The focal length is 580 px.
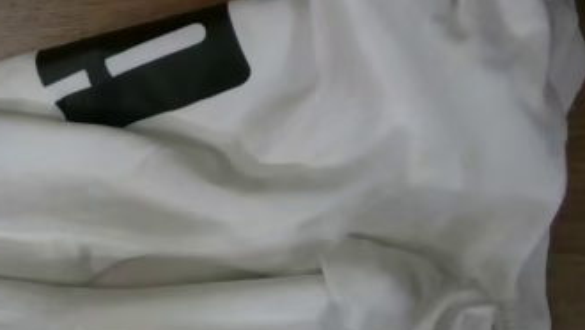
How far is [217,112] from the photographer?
225 mm

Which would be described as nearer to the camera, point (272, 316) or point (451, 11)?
point (451, 11)

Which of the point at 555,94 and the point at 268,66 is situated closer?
the point at 555,94

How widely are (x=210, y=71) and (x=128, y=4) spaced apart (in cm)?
4.9

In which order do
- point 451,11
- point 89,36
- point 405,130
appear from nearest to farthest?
point 451,11 < point 405,130 < point 89,36

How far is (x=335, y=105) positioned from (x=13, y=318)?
6.64 inches

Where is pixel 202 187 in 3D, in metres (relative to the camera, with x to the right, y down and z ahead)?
(-0.035, 0.009, 0.218)

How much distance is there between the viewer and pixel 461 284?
0.637 ft

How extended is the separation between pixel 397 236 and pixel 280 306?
0.048m

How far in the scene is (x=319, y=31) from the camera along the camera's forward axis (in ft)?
0.639

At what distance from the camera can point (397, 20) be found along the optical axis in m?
0.187

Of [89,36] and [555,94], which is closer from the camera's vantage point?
[555,94]

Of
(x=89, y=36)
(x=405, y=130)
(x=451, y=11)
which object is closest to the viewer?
(x=451, y=11)

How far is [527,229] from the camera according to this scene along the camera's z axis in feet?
0.664

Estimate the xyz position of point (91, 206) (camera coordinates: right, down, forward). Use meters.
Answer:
(-0.085, 0.018, 0.233)

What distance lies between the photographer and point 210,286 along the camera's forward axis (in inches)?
8.66

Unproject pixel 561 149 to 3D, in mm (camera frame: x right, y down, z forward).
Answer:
(81, -4, 192)

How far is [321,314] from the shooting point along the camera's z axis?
20.6cm

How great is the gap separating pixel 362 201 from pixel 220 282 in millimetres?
63

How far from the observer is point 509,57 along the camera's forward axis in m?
0.183

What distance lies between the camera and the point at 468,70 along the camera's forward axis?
184 mm

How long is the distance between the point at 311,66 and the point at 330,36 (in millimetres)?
13

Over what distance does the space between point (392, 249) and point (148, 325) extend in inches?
3.89
